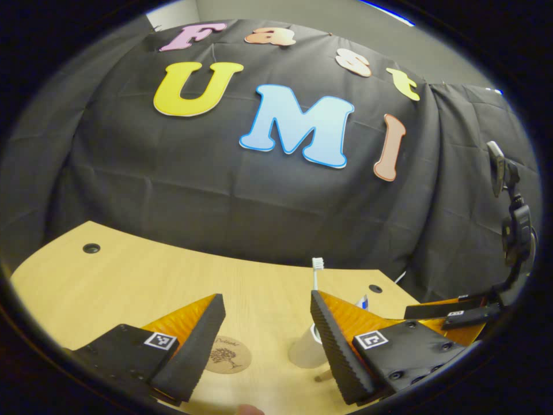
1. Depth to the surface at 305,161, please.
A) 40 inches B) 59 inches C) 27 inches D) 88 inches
C) 27 inches
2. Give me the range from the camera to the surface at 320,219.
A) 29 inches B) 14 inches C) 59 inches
A) 29 inches
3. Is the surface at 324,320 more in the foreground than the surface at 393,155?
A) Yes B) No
A) Yes
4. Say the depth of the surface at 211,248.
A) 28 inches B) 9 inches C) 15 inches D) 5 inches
A) 28 inches
